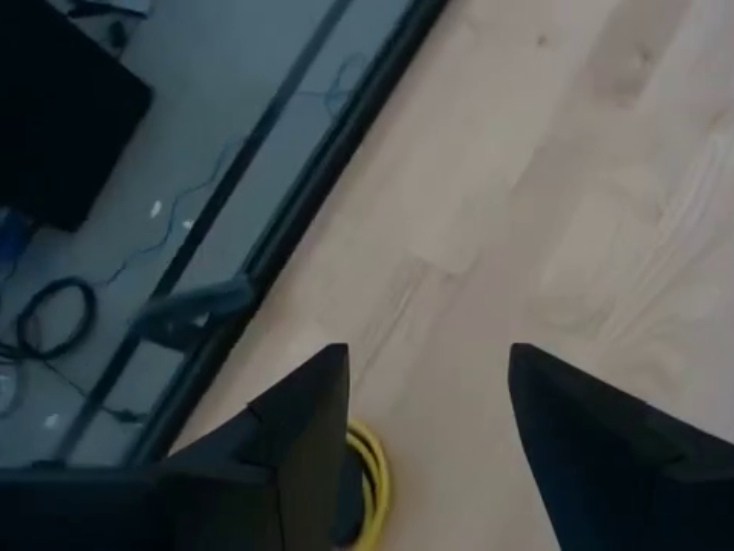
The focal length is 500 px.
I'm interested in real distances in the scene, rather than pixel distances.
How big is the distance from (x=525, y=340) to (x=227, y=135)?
63.26 inches

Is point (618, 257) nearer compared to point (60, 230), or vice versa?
point (618, 257)

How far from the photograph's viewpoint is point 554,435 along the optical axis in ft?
0.272

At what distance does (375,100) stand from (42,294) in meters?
1.865

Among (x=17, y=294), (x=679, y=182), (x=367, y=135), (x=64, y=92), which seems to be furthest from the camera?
(x=17, y=294)

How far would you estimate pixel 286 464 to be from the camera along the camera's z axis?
0.203 feet

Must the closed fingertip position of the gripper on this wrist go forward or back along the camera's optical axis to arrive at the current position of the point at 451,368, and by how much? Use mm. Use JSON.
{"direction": "forward", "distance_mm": 181}

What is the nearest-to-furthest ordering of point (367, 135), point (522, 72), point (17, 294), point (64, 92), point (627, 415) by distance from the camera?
point (627, 415) → point (522, 72) → point (367, 135) → point (64, 92) → point (17, 294)

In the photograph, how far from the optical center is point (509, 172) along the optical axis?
31.6cm

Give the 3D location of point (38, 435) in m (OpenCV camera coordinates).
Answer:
(-1.031, 0.504, 1.592)

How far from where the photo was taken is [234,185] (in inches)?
63.12

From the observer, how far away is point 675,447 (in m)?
0.060

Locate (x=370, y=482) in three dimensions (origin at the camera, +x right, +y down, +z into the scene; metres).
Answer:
(0.002, 0.119, 0.283)

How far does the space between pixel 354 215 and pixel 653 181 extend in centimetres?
19.2

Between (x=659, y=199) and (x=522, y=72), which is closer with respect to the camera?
(x=659, y=199)

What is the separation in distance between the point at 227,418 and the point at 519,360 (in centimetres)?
28.9

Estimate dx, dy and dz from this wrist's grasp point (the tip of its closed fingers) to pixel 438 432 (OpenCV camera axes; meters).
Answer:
(0.026, 0.070, 0.172)

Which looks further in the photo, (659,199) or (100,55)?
(100,55)

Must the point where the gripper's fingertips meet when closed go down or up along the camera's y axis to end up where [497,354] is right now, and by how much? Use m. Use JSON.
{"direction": "down", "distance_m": 0.025}

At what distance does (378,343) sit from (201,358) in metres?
0.136

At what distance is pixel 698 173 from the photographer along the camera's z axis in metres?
0.267

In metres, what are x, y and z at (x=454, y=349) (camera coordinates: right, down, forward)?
(0.053, 0.044, 0.293)

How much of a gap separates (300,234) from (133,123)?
71.33 inches

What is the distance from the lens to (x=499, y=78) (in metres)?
0.343

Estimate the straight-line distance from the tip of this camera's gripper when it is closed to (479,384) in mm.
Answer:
184

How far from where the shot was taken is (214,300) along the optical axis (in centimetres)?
35.4

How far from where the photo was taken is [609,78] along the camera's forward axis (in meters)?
0.308
